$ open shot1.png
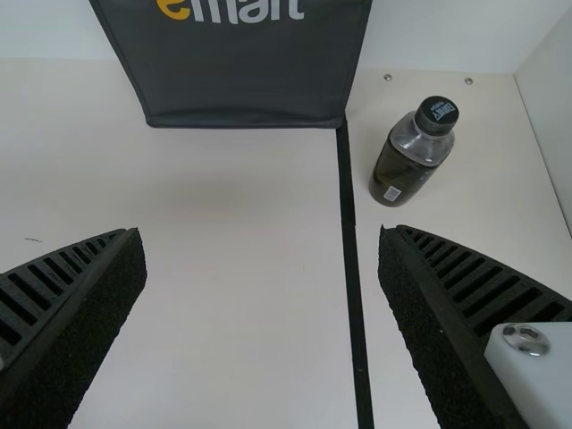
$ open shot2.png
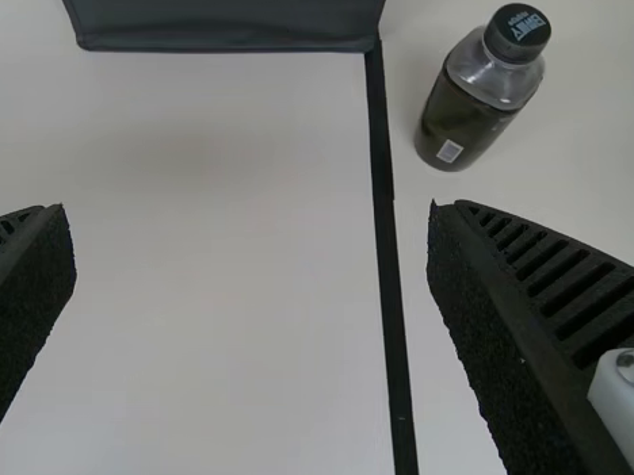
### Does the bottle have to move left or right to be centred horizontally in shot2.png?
left

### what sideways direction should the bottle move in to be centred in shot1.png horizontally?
left

